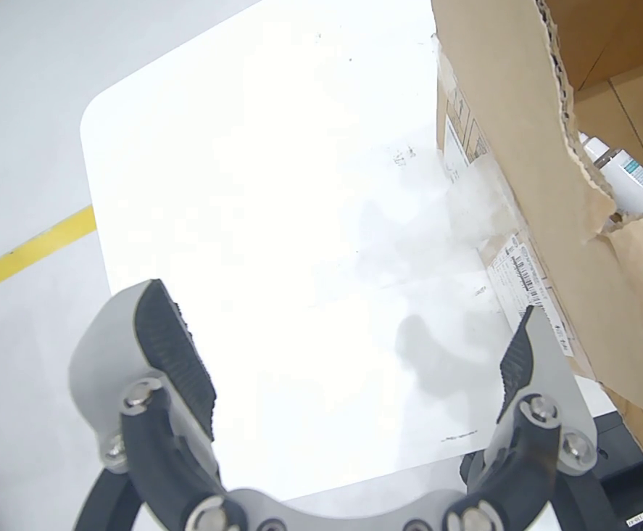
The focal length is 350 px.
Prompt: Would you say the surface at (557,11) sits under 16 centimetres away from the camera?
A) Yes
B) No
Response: B

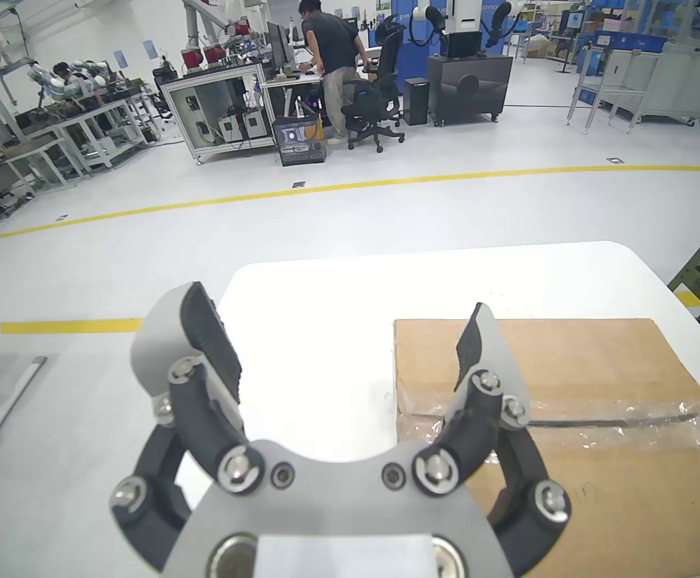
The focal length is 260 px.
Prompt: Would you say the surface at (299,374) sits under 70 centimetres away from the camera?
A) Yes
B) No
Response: A

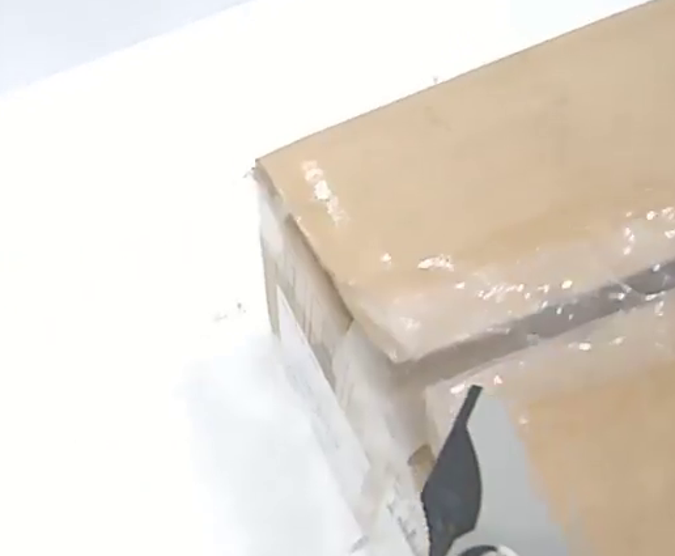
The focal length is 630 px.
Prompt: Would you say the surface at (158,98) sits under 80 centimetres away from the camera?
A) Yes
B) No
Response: A

